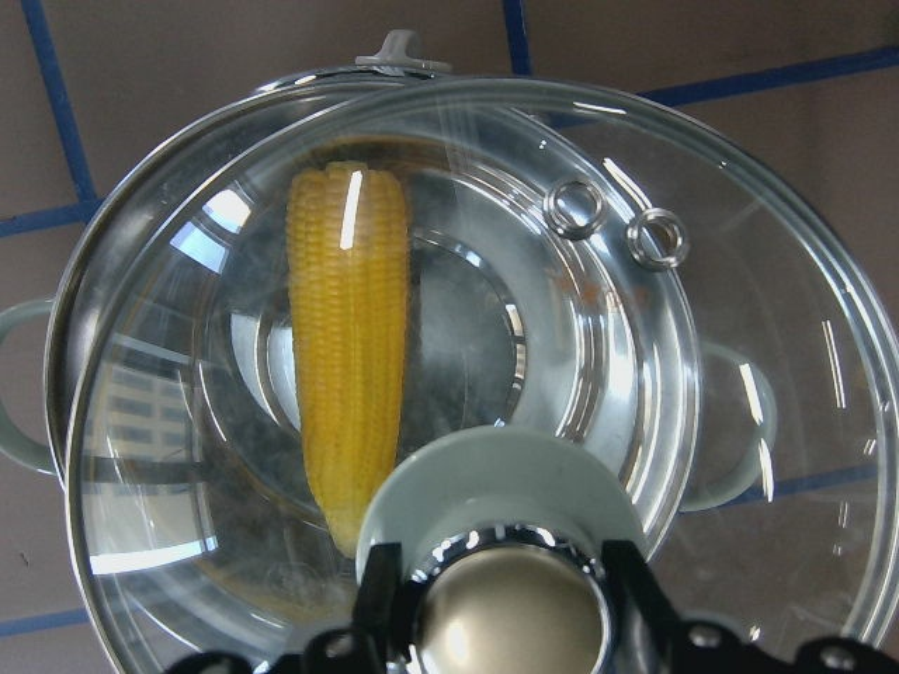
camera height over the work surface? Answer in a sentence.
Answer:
The camera is at 14.1 inches.
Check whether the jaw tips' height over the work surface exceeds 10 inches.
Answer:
nope
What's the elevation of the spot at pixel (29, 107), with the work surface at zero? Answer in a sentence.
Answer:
It's 0.0 inches up.
